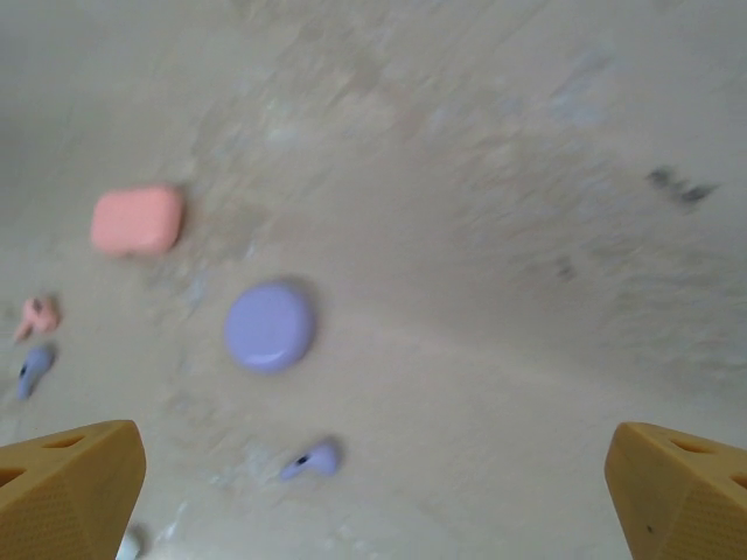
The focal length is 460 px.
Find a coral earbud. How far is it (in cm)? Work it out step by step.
Position in the image: (37, 316)
Endpoints: (29, 300), (38, 332)
Size in the image = sqrt((38 - 29)**2 + (332 - 300)**2) = 33 px
Actual size ~ 2.2 cm
Depth = focal length * actual size / size in the image = 460 * 2.2 / 33 = 30.7 cm
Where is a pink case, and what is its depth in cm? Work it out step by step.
Position in the image: (138, 221)
Endpoints: (91, 221), (182, 218)
Size in the image = sqrt((182 - 91)**2 + (221 - 218)**2) = 91 px
Actual size ~ 6.0 cm
Depth = focal length * actual size / size in the image = 460 * 6.0 / 91 = 30.3 cm
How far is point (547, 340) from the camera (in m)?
0.23
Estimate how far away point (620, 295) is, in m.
0.23
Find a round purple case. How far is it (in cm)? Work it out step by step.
Position in the image: (270, 326)
Endpoints: (228, 346), (313, 308)
Size in the image = sqrt((313 - 228)**2 + (346 - 308)**2) = 93 px
Actual size ~ 5.0 cm
Depth = focal length * actual size / size in the image = 460 * 5.0 / 93 = 24.7 cm
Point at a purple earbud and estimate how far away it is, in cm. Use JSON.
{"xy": [35, 365], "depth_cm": 28.4}
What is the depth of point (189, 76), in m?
0.34
